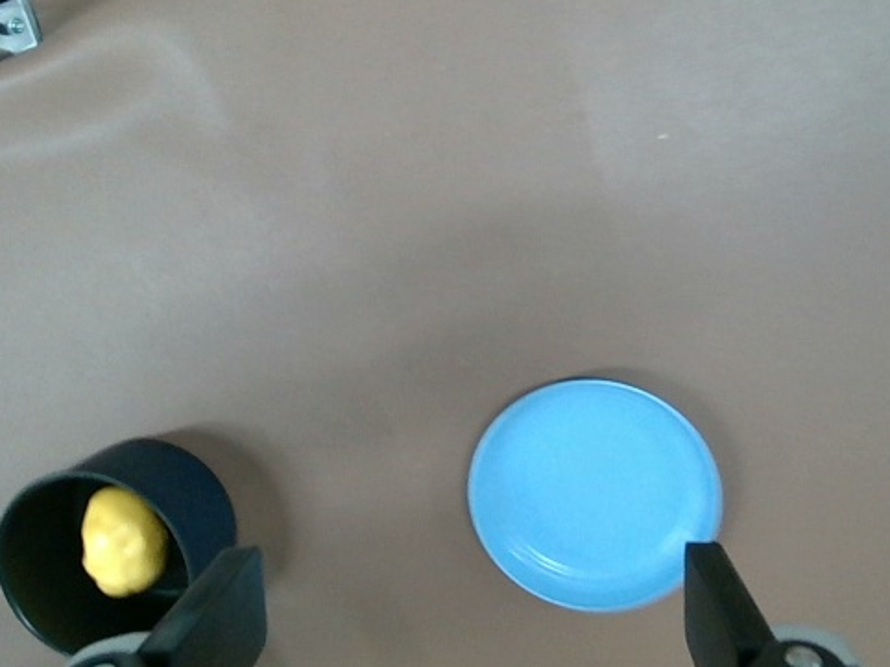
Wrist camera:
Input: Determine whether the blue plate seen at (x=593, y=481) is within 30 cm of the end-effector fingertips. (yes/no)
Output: No
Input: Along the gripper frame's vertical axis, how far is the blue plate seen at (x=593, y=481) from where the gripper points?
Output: Down 14.1 cm
